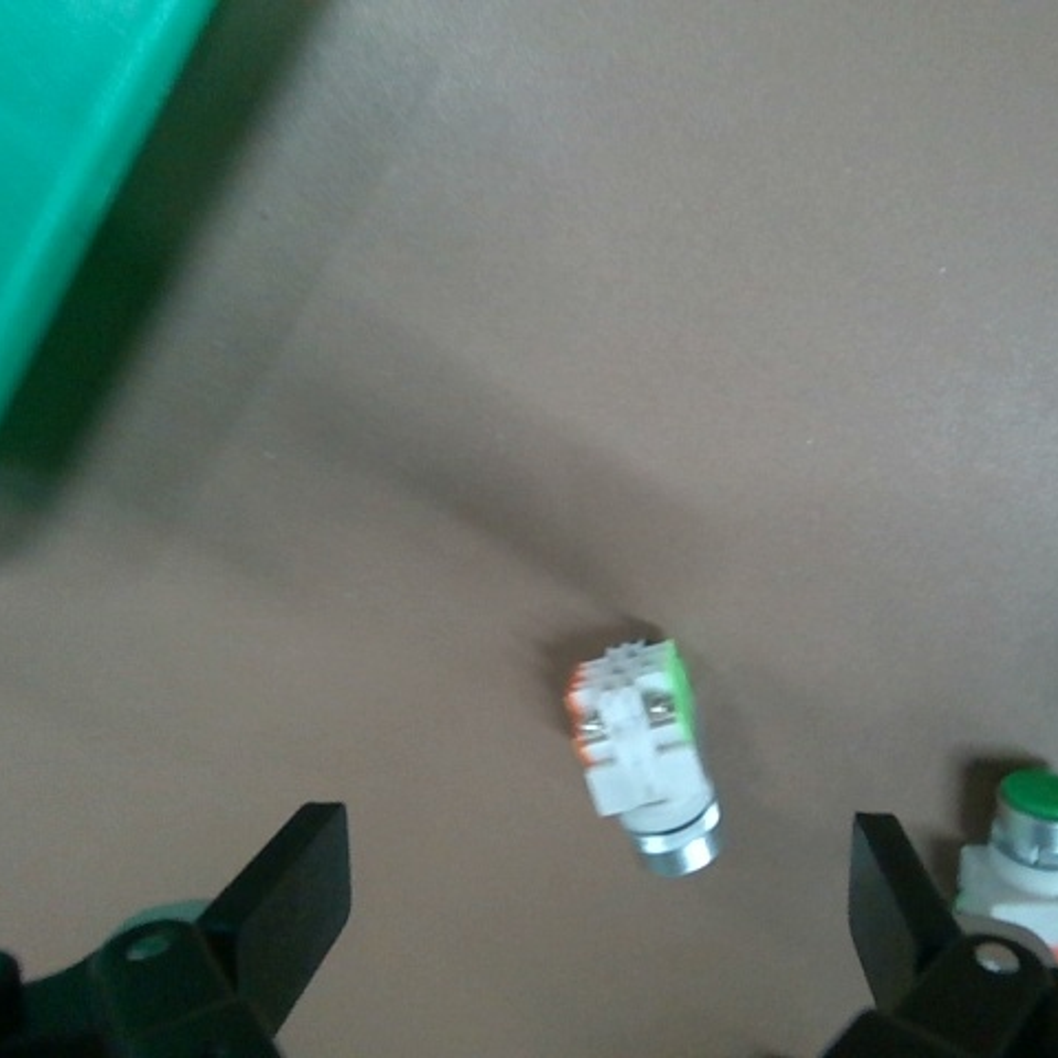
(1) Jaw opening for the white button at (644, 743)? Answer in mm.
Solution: Approx. 31 millimetres.
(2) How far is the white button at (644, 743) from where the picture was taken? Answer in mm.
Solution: Approx. 223 millimetres.
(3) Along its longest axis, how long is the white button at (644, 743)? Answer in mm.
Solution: Approx. 66 millimetres.
